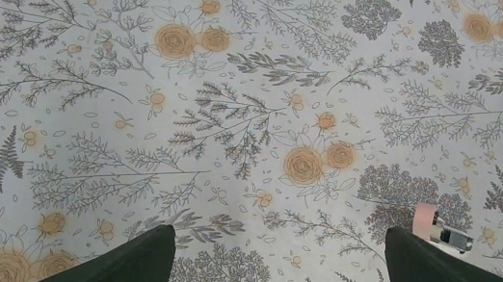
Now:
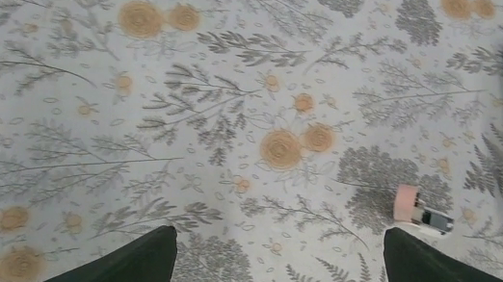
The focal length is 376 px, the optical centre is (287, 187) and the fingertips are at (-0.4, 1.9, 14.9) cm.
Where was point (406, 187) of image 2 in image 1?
[424, 205]
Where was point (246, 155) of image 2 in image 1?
[269, 170]
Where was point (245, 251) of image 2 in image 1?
[266, 263]
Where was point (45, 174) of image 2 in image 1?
[83, 183]
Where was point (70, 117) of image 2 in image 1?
[108, 131]
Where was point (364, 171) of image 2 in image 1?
[384, 189]
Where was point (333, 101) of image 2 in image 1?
[356, 120]
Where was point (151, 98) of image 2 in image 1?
[182, 114]
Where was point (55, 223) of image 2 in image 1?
[90, 230]
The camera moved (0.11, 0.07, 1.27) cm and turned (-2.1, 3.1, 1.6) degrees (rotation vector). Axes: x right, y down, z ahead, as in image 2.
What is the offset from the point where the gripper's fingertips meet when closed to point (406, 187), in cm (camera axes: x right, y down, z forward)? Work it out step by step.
Match in image 1: (424, 205)
Lens distortion: small
Without the rotation = (424, 205) rotated by (2.1, -3.1, -1.6) degrees = (402, 188)
Disparity in x = 402 - 406 = -4 px, too small to triangulate
Depth: about 31.4 cm
Right of the camera = (x - centre x) * depth / focal length = (406 - 287) * 31.4 / 376 = 9.9 cm
Down from the camera = (y - centre y) * depth / focal length = (187 - 187) * 31.4 / 376 = 0.0 cm
Offset = (right, down, depth) - fingertips = (9.9, 0.0, 31.4) - (-0.4, 1.9, 14.9) = (10.3, -1.9, 16.5) cm
Between the fingers? no
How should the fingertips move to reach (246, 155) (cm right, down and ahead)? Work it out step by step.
Match in image 1: (269, 170)
Lens distortion: small
Without the rotation = (269, 170) rotated by (2.1, -3.1, -1.6) degrees = (248, 157)
Disparity in x = 248 - 246 = 2 px, too small to triangulate
Depth: about 35.5 cm
Right of the camera = (x - centre x) * depth / focal length = (246 - 287) * 35.5 / 376 = -3.9 cm
Down from the camera = (y - centre y) * depth / focal length = (155 - 187) * 35.5 / 376 = -3.0 cm
Offset = (right, down, depth) - fingertips = (-3.9, -3.0, 35.5) - (-0.4, 1.9, 14.9) = (-3.5, -4.9, 20.6) cm
Between the fingers? no
